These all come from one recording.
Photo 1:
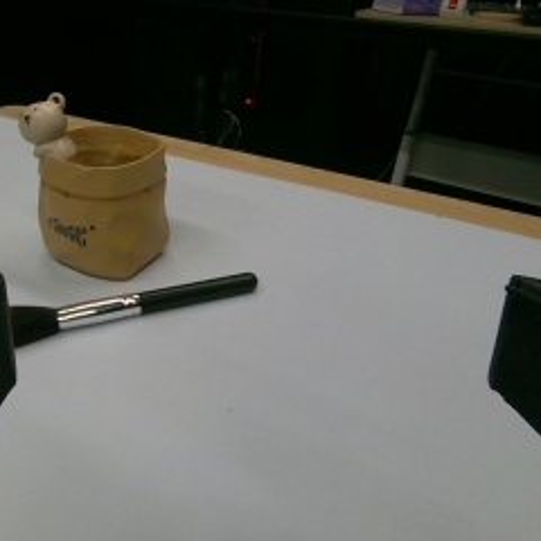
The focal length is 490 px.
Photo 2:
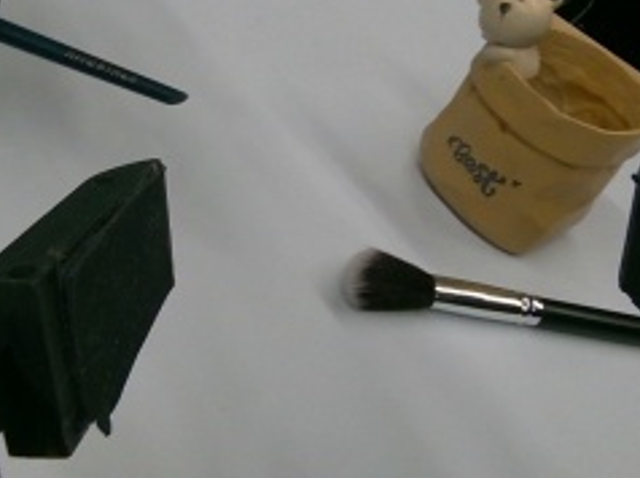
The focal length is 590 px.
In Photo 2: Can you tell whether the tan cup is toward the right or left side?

Right.

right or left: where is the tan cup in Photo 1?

Left.

